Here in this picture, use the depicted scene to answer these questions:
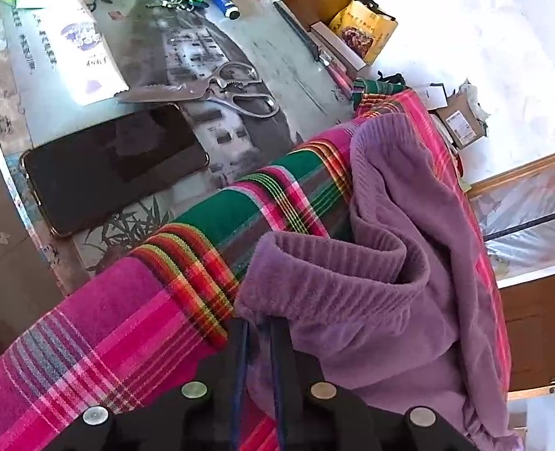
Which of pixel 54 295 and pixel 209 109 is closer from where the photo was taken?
pixel 209 109

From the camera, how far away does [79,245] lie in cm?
20.5

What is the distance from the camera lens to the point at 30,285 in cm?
59.1

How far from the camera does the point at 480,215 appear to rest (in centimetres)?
159.1

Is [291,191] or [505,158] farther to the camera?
[505,158]

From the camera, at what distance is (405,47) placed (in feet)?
3.766

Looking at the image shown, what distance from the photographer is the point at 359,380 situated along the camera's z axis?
162 millimetres

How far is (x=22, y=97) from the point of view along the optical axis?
0.629 ft

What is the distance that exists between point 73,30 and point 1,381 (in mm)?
308

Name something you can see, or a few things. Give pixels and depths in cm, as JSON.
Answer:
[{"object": "phone", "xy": [114, 169], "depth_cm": 23.3}, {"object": "waistband hem", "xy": [265, 295], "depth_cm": 12.0}]

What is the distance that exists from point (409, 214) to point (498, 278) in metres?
1.986

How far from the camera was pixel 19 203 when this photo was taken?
0.179 meters

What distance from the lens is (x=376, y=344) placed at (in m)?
0.172

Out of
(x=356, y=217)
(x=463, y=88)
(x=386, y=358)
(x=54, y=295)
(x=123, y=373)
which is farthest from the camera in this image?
(x=463, y=88)

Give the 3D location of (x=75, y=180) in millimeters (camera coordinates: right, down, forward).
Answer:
(-152, -37, 208)

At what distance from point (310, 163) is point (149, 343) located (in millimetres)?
155

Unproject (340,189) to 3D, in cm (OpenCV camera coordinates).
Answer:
(4.6, -2.6, 23.1)

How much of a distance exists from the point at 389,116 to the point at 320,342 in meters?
0.190
